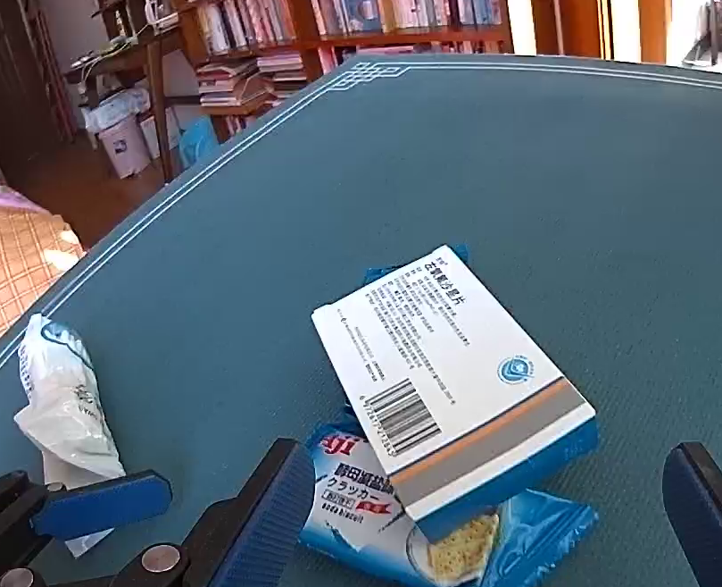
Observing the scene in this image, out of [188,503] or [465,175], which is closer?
[188,503]

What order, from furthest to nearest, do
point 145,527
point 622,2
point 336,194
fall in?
point 622,2 → point 336,194 → point 145,527

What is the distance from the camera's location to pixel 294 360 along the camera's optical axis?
0.874 ft

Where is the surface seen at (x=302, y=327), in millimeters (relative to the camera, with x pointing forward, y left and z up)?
(283, 30, -17)

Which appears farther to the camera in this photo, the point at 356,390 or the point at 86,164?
the point at 86,164

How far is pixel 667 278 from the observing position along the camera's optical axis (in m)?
0.226

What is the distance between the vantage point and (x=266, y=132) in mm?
516

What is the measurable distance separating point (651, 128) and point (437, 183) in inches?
6.03

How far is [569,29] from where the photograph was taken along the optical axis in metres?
1.260

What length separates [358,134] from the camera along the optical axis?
0.444 m

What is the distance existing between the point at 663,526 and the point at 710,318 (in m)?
0.100

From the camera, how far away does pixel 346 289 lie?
29.3 centimetres

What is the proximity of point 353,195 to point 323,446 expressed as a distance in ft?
0.688

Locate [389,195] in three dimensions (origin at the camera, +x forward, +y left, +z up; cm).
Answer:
(35.4, -1.8, 6.4)

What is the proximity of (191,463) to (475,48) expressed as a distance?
1322 millimetres

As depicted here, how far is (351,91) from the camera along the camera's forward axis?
0.536 metres

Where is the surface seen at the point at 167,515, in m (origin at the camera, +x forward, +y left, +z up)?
(0.218, 0.089, -0.094)

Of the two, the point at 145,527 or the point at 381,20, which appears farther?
the point at 381,20

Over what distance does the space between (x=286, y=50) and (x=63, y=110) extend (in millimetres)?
3455

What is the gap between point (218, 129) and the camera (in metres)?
2.403

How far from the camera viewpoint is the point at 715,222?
0.241 m

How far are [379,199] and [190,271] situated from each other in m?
0.138

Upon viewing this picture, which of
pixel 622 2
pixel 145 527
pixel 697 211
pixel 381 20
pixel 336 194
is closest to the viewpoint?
pixel 145 527
